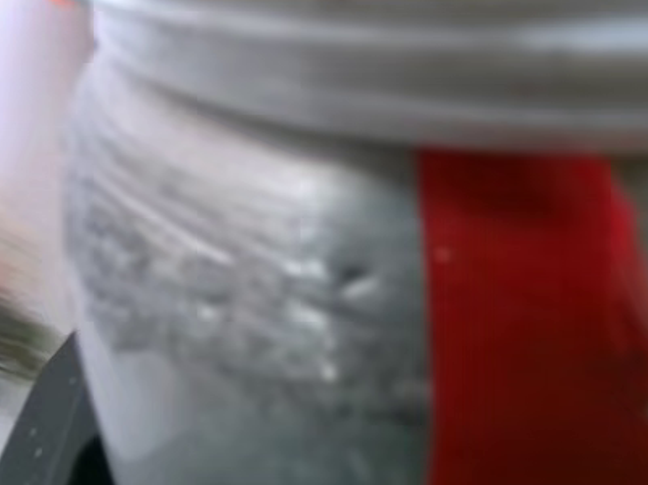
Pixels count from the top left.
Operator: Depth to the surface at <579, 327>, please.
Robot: The camera is 3.9 inches from the surface at <579, 327>.
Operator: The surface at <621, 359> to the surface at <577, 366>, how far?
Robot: roughly 0.4 inches
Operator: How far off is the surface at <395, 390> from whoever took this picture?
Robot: I'd estimate 2.7 inches.
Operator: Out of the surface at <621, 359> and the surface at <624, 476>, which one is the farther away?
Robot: The surface at <621, 359>.
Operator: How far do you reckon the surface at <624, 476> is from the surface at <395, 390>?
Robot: roughly 0.9 inches
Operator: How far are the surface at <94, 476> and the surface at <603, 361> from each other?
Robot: It comes to 2.5 inches.
